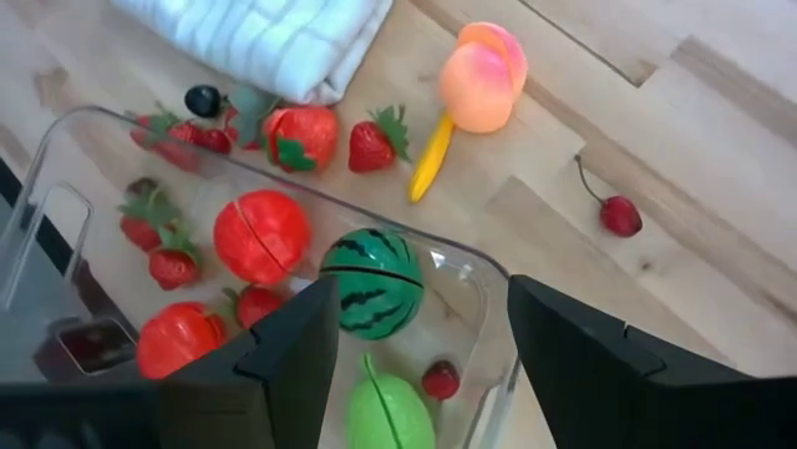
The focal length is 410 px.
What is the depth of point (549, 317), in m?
0.084
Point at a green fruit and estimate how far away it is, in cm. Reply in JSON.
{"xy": [389, 418], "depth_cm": 21.7}
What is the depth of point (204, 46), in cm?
28.8
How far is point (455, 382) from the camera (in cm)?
23.6
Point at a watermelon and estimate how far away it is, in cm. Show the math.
Pixel: (371, 281)
Edge pixels: (353, 232), (395, 332)
Size in the image = sqrt((395 - 353)^2 + (332 - 232)^2) = 108 px
Real size ≈ 5.9 cm
Depth = focal length * real size / size in the image = 410 * 5.9 / 108 = 22.4 cm
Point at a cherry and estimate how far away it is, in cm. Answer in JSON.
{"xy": [619, 215], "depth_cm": 22.9}
